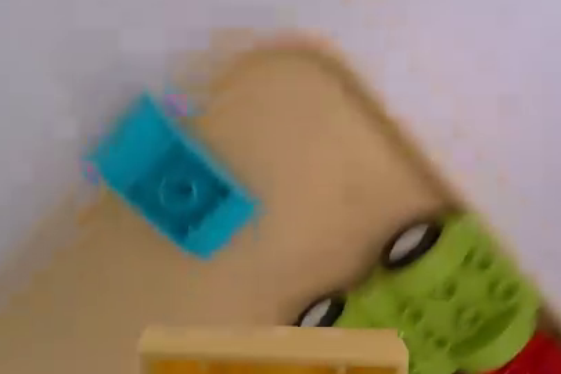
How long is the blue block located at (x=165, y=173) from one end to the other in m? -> About 0.058 m
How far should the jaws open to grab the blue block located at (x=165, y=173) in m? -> About 0.033 m
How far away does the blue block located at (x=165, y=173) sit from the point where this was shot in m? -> About 0.189 m
